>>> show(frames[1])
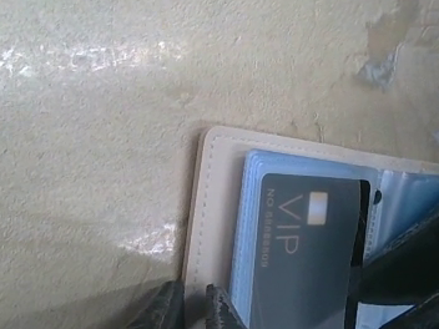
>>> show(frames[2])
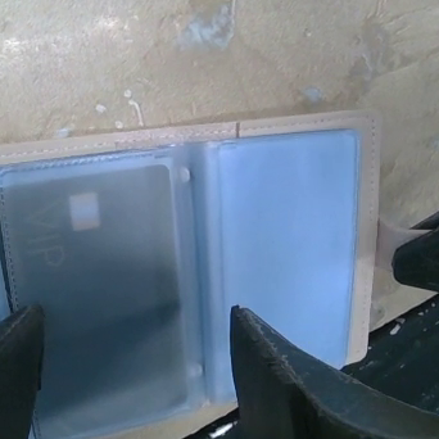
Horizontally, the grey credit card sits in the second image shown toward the left.
